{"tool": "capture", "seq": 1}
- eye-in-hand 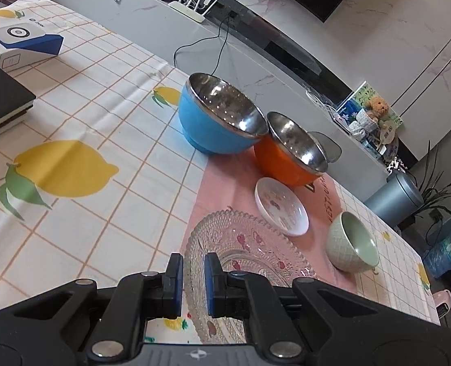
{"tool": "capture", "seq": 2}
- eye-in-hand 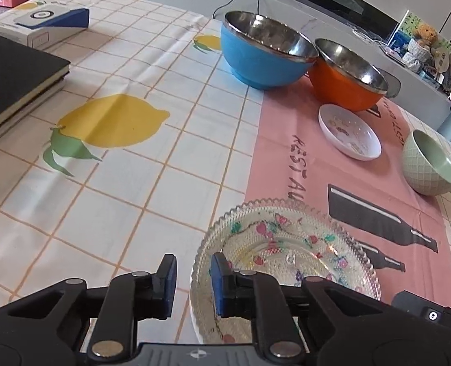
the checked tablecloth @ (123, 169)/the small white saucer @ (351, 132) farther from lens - The small white saucer
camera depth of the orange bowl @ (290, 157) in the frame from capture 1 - 15.9 inches
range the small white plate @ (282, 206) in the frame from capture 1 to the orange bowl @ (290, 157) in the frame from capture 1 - 2.8 inches
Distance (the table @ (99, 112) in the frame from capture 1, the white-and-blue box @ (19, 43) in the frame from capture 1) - 5.5 inches
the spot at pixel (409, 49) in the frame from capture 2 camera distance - 53.1 inches
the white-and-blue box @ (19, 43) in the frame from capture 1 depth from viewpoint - 10.8 inches
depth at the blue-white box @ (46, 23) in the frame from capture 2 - 11.2 inches
